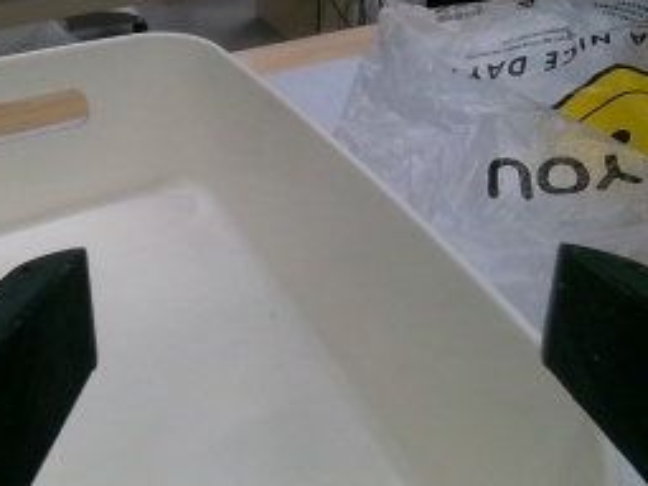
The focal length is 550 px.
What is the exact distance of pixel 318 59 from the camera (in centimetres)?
52.0

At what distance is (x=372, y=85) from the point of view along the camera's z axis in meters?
0.429

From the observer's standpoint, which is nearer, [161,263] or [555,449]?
[555,449]

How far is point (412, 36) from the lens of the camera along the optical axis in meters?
0.446

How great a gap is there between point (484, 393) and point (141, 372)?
0.142 meters

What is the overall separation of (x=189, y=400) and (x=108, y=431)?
0.034m

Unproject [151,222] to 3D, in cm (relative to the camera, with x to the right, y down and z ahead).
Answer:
(-9.8, -1.1, 30.2)

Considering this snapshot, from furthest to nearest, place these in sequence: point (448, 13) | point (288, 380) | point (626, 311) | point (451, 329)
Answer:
point (448, 13) → point (288, 380) → point (451, 329) → point (626, 311)

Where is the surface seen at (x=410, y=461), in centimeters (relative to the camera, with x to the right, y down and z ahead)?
(3.1, 8.1, 20.9)

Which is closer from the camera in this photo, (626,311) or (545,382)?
(626,311)

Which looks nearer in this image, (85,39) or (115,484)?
(115,484)

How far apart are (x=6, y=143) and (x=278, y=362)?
0.175 metres

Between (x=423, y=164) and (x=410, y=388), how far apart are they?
0.199m

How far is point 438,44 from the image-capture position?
0.443m

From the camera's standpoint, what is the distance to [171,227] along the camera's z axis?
30.0cm

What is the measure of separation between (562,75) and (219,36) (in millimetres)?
1772

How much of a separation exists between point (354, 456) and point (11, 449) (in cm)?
16.4

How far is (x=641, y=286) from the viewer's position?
0.282 ft

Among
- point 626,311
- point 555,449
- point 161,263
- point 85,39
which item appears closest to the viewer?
point 626,311

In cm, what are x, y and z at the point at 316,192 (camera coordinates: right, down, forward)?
(-0.4, -2.0, 22.3)

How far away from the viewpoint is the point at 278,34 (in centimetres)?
200.2

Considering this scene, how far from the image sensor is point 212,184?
1.022ft

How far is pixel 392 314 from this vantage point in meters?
0.199
